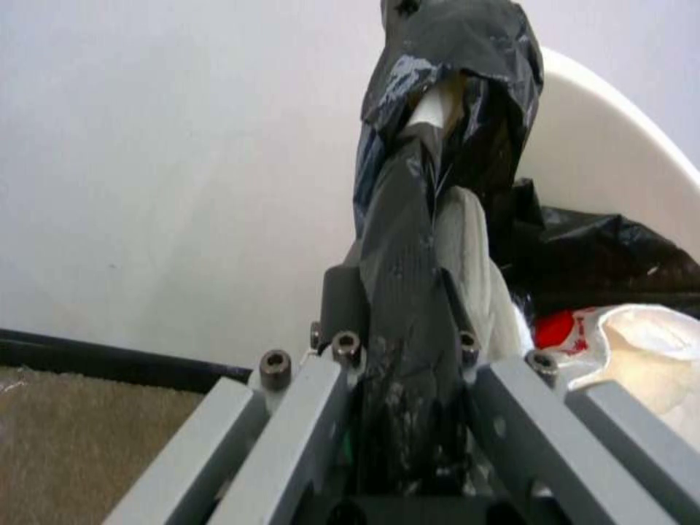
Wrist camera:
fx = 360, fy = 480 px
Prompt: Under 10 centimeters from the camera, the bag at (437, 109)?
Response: no

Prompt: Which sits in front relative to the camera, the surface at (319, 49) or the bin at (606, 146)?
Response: The bin at (606, 146) is nearer.

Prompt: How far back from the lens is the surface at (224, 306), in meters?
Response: Around 0.389 meters.

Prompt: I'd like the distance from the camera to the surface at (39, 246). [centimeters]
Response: Roughly 31.6 centimeters from the viewpoint.

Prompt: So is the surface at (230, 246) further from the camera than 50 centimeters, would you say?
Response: no

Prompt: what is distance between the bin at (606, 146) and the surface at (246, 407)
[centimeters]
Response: About 19.5 centimeters apart.

